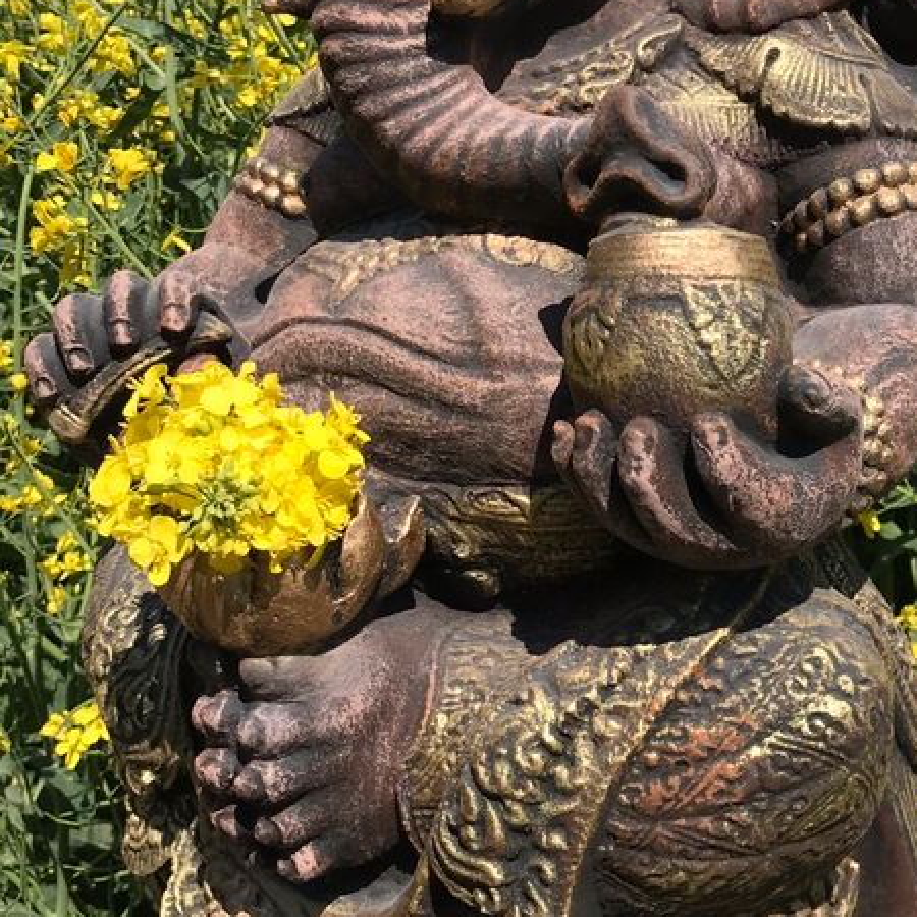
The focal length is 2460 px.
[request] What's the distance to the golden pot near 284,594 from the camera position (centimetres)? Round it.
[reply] Looks like 79 centimetres.
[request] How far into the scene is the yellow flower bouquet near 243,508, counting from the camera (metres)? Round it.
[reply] Close to 0.73 metres.
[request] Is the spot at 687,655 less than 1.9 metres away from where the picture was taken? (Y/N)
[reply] Y.
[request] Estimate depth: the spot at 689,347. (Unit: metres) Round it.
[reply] Maybe 0.75 metres.
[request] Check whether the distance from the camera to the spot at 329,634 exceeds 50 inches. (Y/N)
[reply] N.
